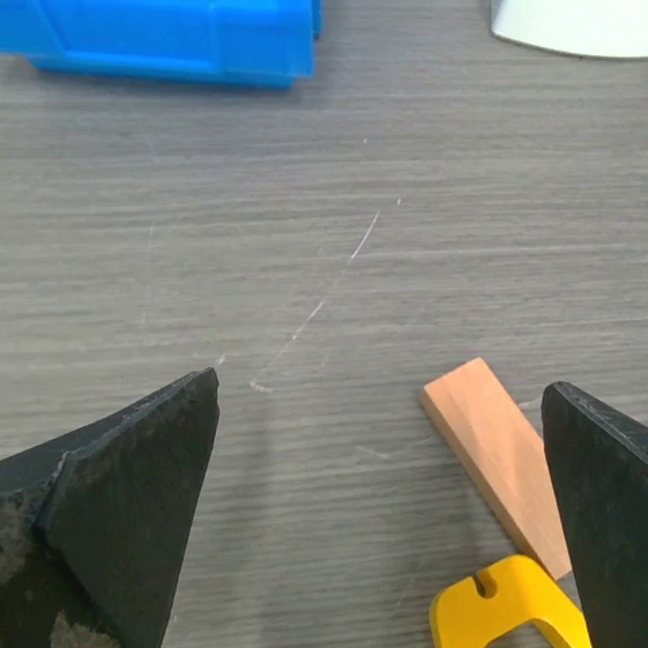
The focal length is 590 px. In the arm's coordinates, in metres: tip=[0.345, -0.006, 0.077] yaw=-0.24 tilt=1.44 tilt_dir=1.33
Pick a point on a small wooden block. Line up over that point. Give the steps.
Small wooden block: pixel (486, 428)
Spot straight below the gripper: (366, 470)
Gap right in the picture: about 0.041 m
Gap up in the picture: about 0.011 m
Picture right, in the arm's axes = (cos(yaw), sin(yaw)) = (cos(-0.24), sin(-0.24)) = (0.971, -0.238)
Picture up, in the arm's axes = (-sin(yaw), cos(yaw)) = (0.238, 0.971)
Move = gap right * picture right + gap up * picture up = 0.041 * (0.971, -0.238) + 0.011 * (0.238, 0.971) = (0.042, 0.001) m
New position = tip + move = (0.345, -0.006) + (0.042, 0.001) = (0.387, -0.005) m
Distance to move = sqrt(0.042^2 + 0.001^2) = 0.042 m
Already lined up (within 0.02 m)? 0.042 >= 0.02, so no
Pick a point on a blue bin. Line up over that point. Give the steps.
Blue bin: pixel (223, 41)
Spot straight below the gripper: (366, 470)
Gap right in the picture: about -0.068 m
Gap up in the picture: about 0.169 m
Picture right, in the arm's axes = (cos(yaw), sin(yaw)) = (cos(-0.24), sin(-0.24)) = (0.971, -0.238)
Picture up, in the arm's axes = (-sin(yaw), cos(yaw)) = (0.238, 0.971)
Move = gap right * picture right + gap up * picture up = -0.068 * (0.971, -0.238) + 0.169 * (0.238, 0.971) = (-0.026, 0.180) m
New position = tip + move = (0.345, -0.006) + (-0.026, 0.180) = (0.319, 0.174) m
Distance to move = sqrt((-0.026)^2 + 0.180^2) = 0.182 m
Already lined up (within 0.02 m)? 0.182 >= 0.02, so no
